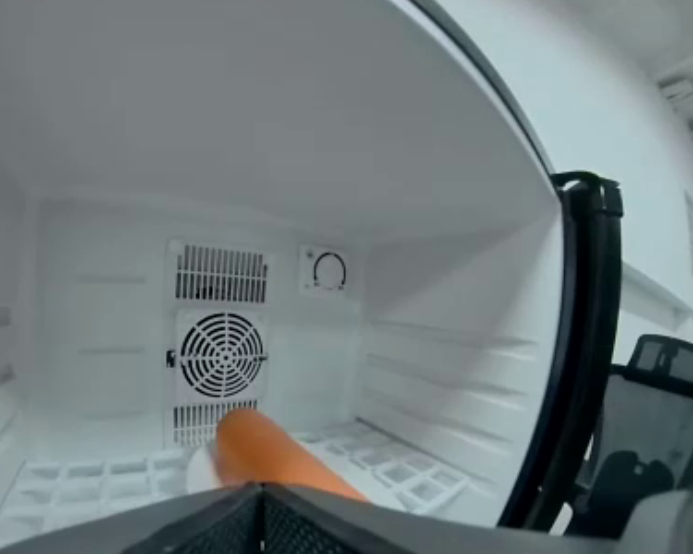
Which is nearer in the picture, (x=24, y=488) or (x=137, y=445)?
(x=24, y=488)

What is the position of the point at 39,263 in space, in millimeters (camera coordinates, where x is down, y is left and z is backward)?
(-27, 230, -136)

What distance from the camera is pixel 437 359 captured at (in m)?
0.277

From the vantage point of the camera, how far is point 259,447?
0.149m

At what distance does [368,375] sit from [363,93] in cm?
29.4

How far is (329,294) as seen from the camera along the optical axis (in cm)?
33.1

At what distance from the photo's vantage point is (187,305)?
222 millimetres

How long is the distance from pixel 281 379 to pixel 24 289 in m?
0.262

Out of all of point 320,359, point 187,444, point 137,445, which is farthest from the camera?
point 320,359

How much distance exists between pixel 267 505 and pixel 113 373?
19.1 cm

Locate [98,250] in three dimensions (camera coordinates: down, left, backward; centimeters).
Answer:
(-3.3, 19.4, -17.1)

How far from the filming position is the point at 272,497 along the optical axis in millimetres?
78

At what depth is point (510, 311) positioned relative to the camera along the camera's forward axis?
0.235 m

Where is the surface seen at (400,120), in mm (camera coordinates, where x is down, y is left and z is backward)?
(-77, -29, -141)

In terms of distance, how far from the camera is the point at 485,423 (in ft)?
0.751

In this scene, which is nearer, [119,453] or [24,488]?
[24,488]

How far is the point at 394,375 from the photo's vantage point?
310 mm

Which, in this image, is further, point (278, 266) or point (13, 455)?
point (278, 266)

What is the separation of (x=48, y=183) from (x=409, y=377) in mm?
363

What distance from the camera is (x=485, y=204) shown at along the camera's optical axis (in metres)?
0.233

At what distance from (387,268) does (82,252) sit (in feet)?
1.017

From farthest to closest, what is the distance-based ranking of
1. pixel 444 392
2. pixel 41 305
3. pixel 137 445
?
1. pixel 444 392
2. pixel 137 445
3. pixel 41 305

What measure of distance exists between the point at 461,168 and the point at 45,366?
1.115ft
